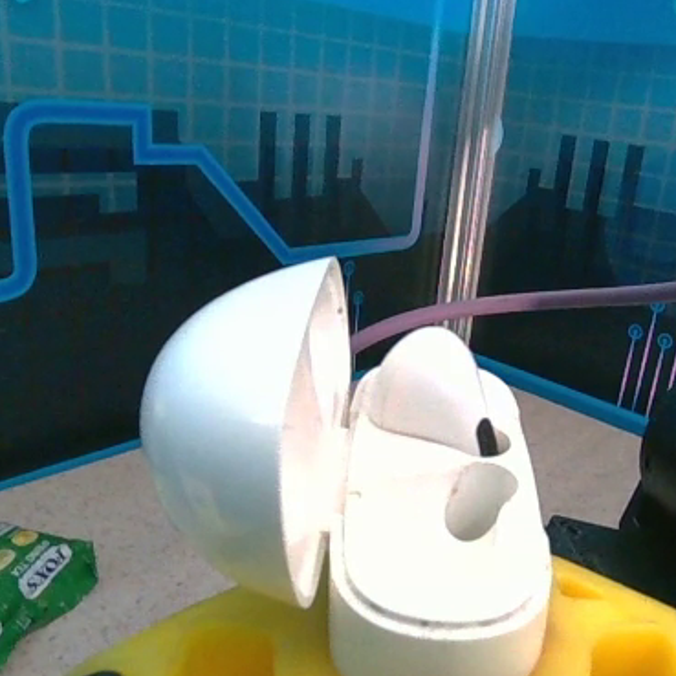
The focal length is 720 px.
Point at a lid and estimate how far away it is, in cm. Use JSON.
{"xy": [248, 385], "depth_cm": 5.8}
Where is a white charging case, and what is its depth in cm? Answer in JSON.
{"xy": [281, 468], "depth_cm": 5.4}
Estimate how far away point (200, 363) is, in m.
0.061
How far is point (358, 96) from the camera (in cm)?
77.3
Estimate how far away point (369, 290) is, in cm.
87.6
